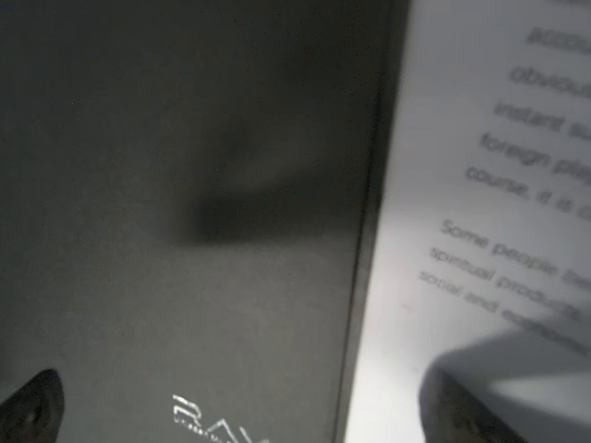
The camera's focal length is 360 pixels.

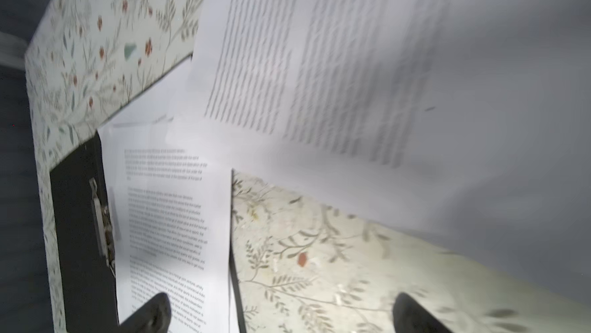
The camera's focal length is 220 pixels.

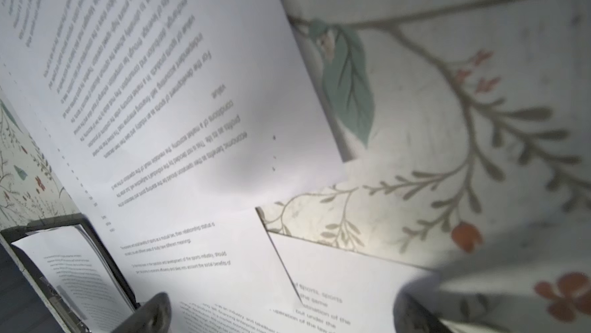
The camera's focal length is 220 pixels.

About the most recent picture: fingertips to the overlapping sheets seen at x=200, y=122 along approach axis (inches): 1.8
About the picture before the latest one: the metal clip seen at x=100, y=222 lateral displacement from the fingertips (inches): left 9.3
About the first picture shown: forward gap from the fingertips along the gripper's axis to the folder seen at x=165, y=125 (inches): 1.7
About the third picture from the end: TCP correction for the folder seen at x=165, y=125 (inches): left 0.9, then up 2.2
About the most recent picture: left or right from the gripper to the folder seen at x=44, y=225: left
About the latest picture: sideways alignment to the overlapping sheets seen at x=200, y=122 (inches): left 1.5
